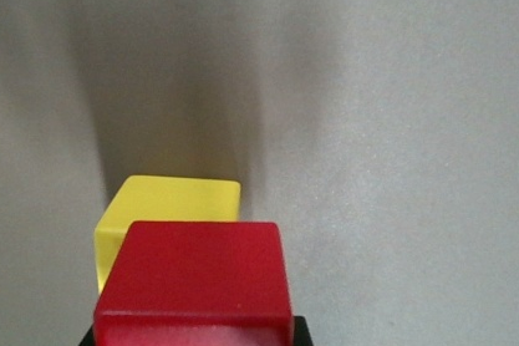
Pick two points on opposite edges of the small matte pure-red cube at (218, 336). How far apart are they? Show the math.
Actual size ≈ 4.9 cm
Opposite edges: (93, 335), (291, 338)
Apparent size = sqrt((291 - 93)^2 + (338 - 335)^2) = 198 px
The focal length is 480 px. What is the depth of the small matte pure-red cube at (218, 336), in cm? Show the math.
Depth = focal length * actual size / apparent size = 480 * 4.9 / 198 = 11.9 cm
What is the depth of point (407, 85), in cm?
19.0
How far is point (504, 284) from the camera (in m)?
0.223
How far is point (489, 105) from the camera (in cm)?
19.1
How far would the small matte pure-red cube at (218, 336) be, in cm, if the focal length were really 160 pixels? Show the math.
Depth = focal length * actual size / apparent size = 160 * 4.9 / 198 = 4.0 cm
